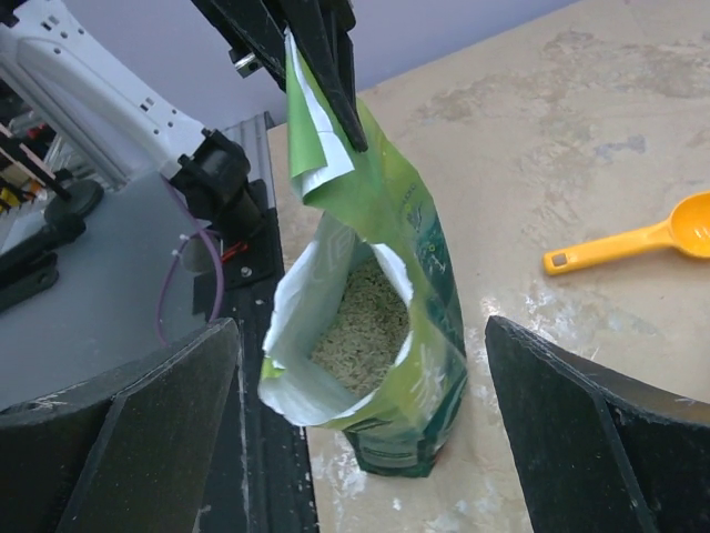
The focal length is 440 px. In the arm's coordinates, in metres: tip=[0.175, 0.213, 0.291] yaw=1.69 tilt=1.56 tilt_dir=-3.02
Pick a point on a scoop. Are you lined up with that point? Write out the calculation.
Scoop: at (683, 232)
Where the gripper would land if lowered straight down: (461, 499)
Gap right in the picture: about 0.239 m
Gap up in the picture: about 0.204 m
Picture right, in the arm's axes = (cos(yaw), sin(yaw)) = (cos(1.69), sin(1.69)) = (-0.119, 0.993)
Picture up, in the arm's axes = (-sin(yaw), cos(yaw)) = (-0.993, -0.119)
Move = gap right * picture right + gap up * picture up = 0.239 * (-0.119, 0.993) + 0.204 * (-0.993, -0.119) = (-0.231, 0.213) m
New position = tip + move = (0.175, 0.213) + (-0.231, 0.213) = (-0.056, 0.426) m
Distance to move = sqrt((-0.231)^2 + 0.213^2) = 0.314 m
Lined up (within 0.02 m)? 0.314 >= 0.02, so no
